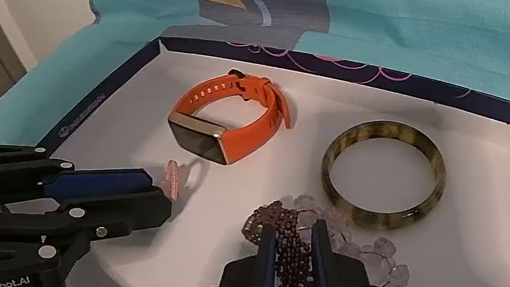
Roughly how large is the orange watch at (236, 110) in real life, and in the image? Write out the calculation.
Real size: about 6.6 cm
Endpoints: (180, 144), (277, 87)
Apparent size = sqrt((277 - 180)^2 + (144 - 87)^2) = 113 px
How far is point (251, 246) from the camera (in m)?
0.150
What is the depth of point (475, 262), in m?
0.124
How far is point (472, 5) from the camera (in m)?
0.207
